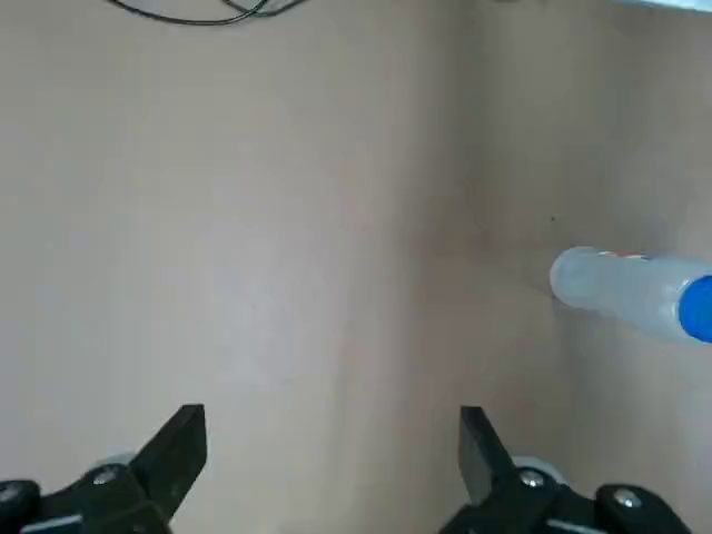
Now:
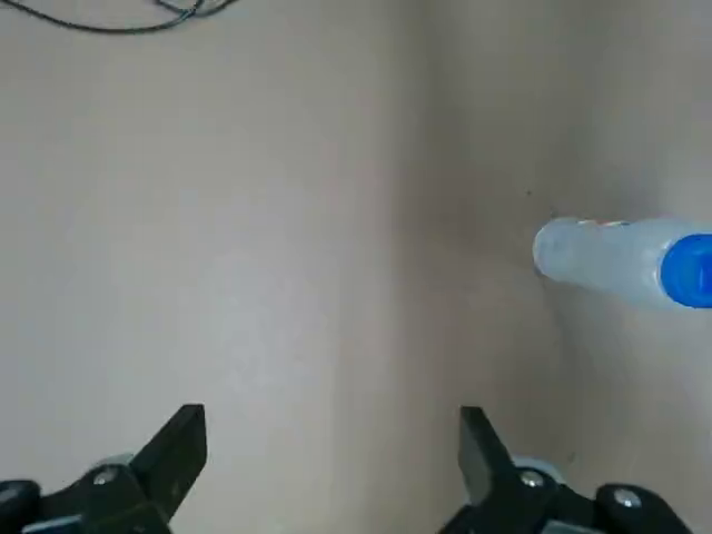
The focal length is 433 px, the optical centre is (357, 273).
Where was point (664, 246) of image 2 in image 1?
[684, 283]
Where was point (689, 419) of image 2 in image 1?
[680, 453]
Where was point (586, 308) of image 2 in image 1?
[594, 336]
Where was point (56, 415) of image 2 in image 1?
[73, 382]
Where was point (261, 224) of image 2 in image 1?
[295, 220]
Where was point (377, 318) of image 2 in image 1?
[395, 323]
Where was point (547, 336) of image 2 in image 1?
[555, 358]
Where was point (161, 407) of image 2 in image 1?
[176, 386]
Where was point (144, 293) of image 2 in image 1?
[173, 273]
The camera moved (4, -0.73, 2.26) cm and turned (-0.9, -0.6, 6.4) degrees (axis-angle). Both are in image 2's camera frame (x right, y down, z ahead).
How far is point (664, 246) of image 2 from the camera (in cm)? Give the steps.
Match in image 1: (684, 283)
Lens distortion: small
Corrected for the turn = (684, 283) rotated by (0.9, 0.6, -6.4) degrees = (690, 239)
Disparity in x = 690 - 664 = 26 px
Pixels from centre = 690 - 357 = 333 px
Depth = (focal length * move right - pixels from centre * move ahead) / disparity = (433 * 4 - 333 * 2.26) / 26 = (1732 - 752.58) / 26 = 979.42 / 26 = 37.7 cm
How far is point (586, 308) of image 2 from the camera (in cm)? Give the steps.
Match in image 1: (594, 336)
Lens distortion: small
Corrected for the turn = (594, 336) rotated by (0.9, 0.6, -6.4) degrees = (605, 302)
Disparity in x = 605 - 586 = 19 px
Pixels from centre = 605 - 357 = 248 px
Depth = (focal length * move right - pixels from centre * move ahead) / disparity = (433 * 4 - 248 * 2.26) / 19 = (1732 - 560.48) / 19 = 1171.52 / 19 = 61.7 cm
